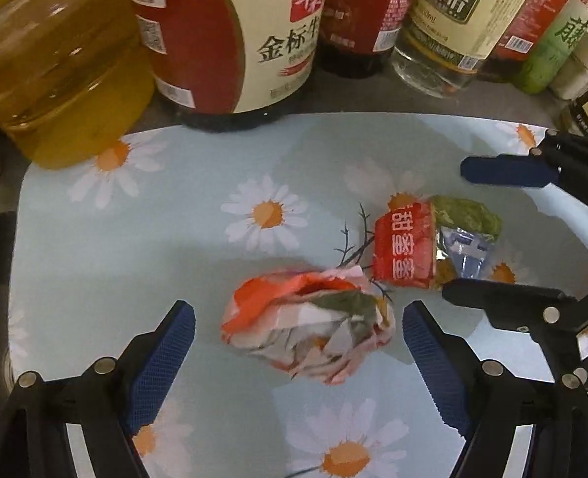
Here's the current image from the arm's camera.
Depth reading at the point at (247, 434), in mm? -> 118
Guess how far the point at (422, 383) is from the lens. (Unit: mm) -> 130
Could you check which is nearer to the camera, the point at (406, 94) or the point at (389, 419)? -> point at (389, 419)
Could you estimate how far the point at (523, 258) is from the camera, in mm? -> 154
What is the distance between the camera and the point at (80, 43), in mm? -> 95
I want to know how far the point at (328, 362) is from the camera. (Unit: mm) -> 94
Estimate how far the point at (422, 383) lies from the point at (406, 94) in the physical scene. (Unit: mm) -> 181
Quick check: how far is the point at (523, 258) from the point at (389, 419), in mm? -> 128
